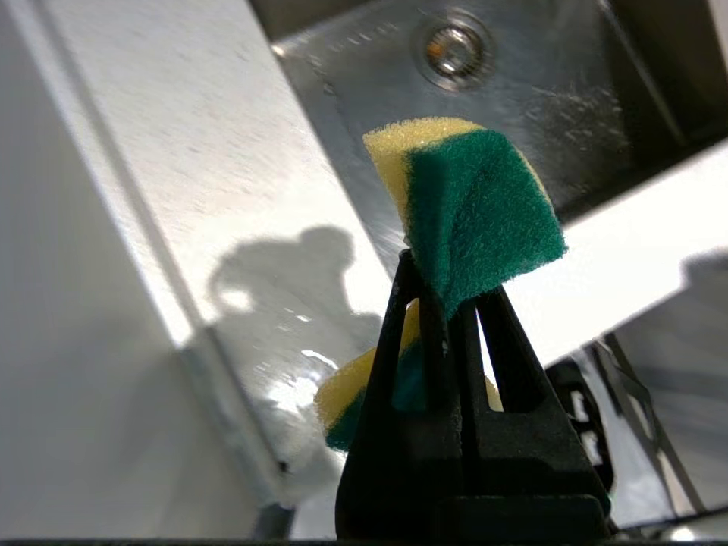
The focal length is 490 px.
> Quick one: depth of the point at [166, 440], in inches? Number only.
12.1
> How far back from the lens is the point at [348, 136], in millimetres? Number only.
671
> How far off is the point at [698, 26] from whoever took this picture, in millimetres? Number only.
580
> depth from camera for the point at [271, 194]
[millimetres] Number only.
444
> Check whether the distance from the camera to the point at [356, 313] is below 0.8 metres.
Yes
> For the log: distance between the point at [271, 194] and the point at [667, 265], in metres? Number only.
0.385
